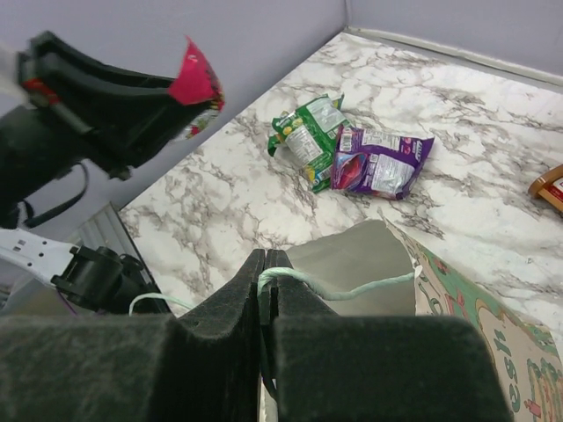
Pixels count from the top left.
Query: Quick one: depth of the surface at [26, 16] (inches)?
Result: The surface at [26, 16] sits about 21.4 in away.
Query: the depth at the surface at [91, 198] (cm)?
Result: 77.0 cm, roughly.
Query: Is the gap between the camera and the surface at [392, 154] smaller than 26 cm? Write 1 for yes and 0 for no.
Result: 0
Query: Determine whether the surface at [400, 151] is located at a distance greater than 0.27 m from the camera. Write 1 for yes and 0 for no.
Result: 1
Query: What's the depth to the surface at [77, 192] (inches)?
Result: Its depth is about 29.3 in.
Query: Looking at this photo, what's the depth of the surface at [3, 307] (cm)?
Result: Around 72.3 cm.
